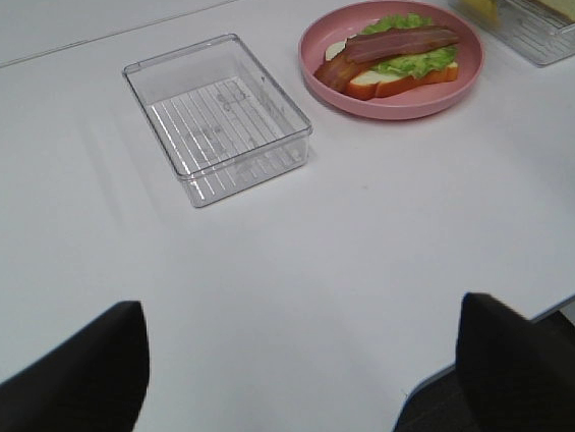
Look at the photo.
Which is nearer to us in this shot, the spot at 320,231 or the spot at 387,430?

spot at 387,430

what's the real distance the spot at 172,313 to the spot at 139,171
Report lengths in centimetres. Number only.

16.9

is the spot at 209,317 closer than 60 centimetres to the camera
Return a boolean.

True

